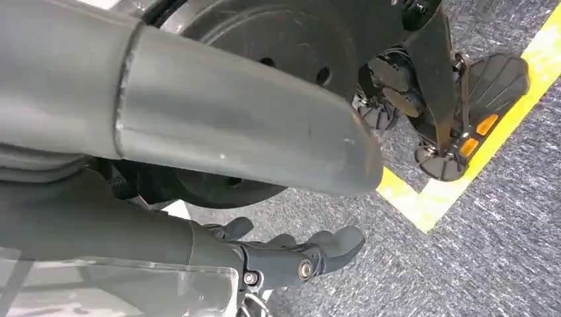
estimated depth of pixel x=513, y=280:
312 mm.
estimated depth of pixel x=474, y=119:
326 mm.
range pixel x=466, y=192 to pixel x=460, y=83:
158 mm.
